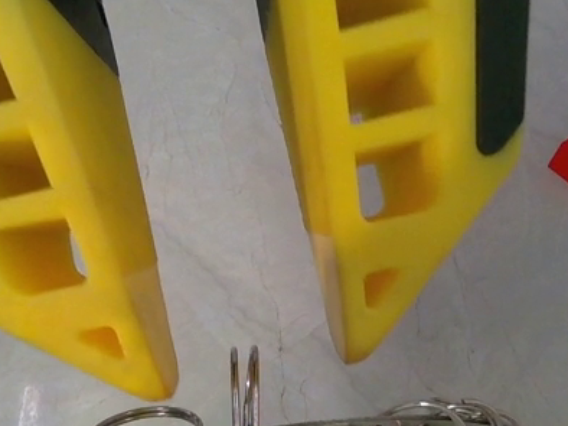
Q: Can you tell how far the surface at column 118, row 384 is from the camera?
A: 7.9 cm
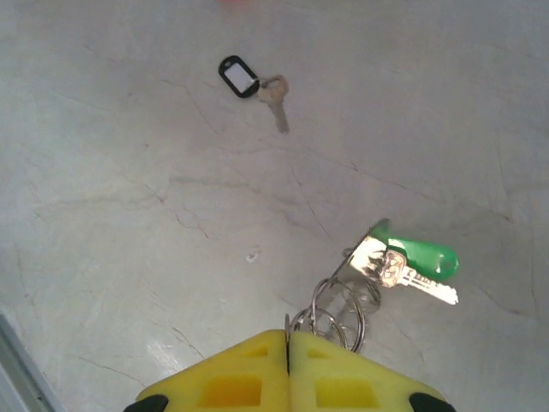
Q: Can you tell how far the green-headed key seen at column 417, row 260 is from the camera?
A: 22.0 cm
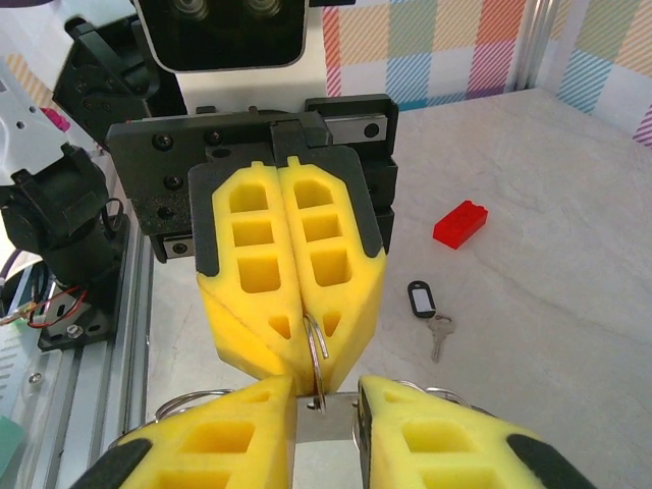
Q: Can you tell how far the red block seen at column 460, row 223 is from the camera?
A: 45.1 cm
